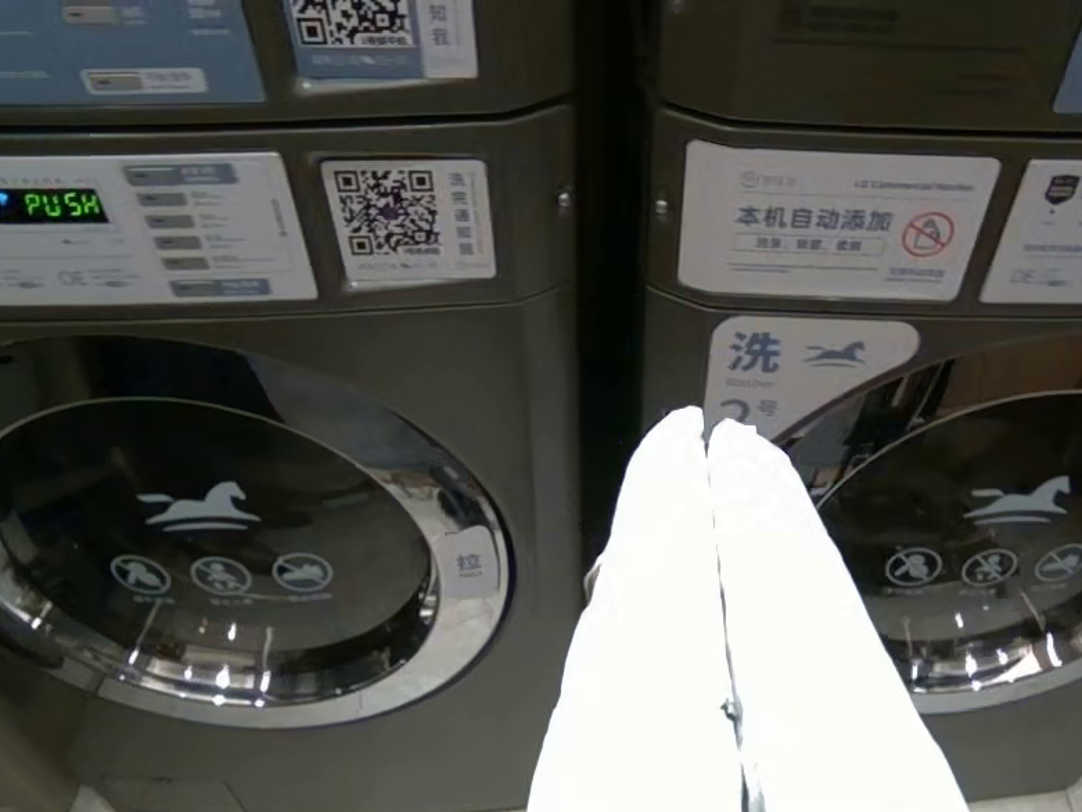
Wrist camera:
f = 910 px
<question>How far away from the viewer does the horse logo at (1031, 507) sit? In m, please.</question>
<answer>0.818 meters.</answer>
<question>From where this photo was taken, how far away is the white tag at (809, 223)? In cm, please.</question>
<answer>57.7 centimeters.</answer>
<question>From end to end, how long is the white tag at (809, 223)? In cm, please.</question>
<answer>19.0 centimeters.</answer>
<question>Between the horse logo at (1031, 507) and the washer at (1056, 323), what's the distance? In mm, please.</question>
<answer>232 millimeters.</answer>
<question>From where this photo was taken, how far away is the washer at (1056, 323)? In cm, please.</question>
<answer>63.7 centimeters.</answer>
